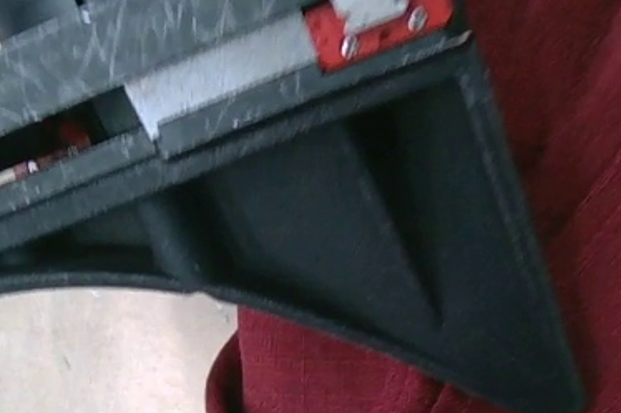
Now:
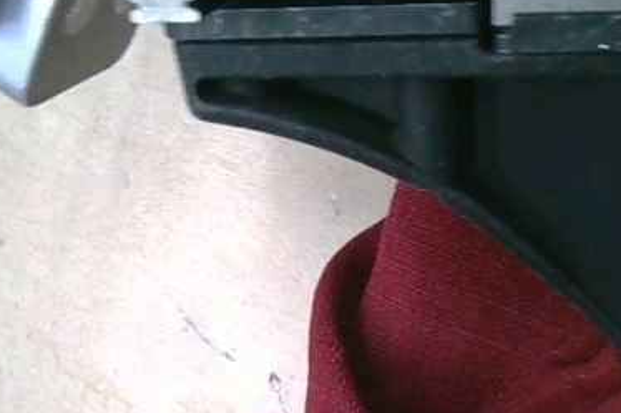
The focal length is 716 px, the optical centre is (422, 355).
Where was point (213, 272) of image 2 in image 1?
[154, 412]
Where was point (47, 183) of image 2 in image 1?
[13, 391]
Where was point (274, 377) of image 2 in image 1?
out of view
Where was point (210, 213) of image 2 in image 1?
[135, 362]
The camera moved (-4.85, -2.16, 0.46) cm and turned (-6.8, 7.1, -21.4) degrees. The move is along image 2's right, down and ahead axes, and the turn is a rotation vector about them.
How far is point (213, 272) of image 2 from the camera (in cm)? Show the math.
Same point in image 1: (154, 412)
Lens distortion: small
Corrected for the turn = (154, 412) rotated by (6.8, -7.1, 21.4) degrees = (61, 204)
Shift in x = 61 - 213 = -152 px
Pixels from centre = 61 - 422 = -361 px
Depth = (focal length · move right - pixels from centre · move ahead) / shift = (716 · (-4.85) - (-361) · 0.46) / (-152) = (-3472.6 - (-166.06)) / (-152) = -3306.54 / (-152) = 21.8 cm
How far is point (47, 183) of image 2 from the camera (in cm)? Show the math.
Same point in image 1: (13, 391)
Lens distortion: small
Corrected for the turn = (13, 391) rotated by (6.8, -7.1, 21.4) degrees = (-86, 123)
Shift in x = -86 - 47 = -133 px
Pixels from centre = -86 - 422 = -508 px
Depth = (focal length · move right - pixels from centre · move ahead) / shift = (716 · (-4.85) - (-508) · 0.46) / (-133) = (-3472.6 - (-233.68)) / (-133) = -3238.92 / (-133) = 24.4 cm
